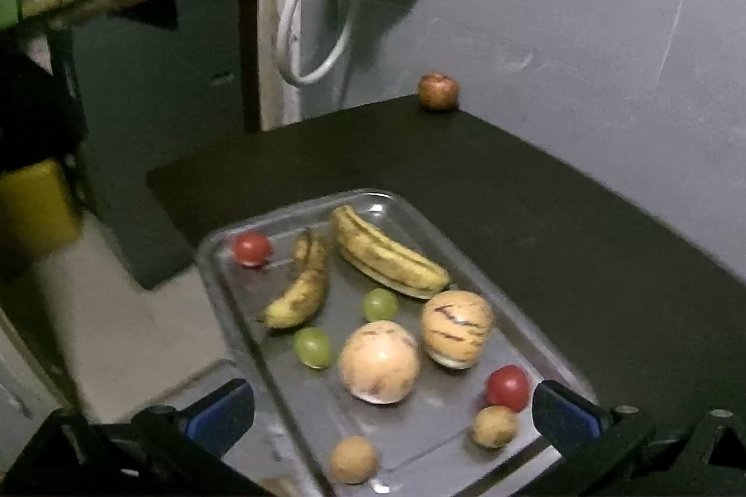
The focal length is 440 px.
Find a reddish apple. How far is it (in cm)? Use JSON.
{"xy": [438, 91], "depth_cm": 60.8}
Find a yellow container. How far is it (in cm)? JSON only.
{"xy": [30, 212], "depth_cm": 115.4}
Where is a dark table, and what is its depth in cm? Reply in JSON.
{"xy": [595, 235], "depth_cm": 44.7}
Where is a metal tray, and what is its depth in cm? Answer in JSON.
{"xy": [272, 370], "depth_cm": 28.4}
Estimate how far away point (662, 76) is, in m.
0.414
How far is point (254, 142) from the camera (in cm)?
51.4
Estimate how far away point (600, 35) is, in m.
0.447
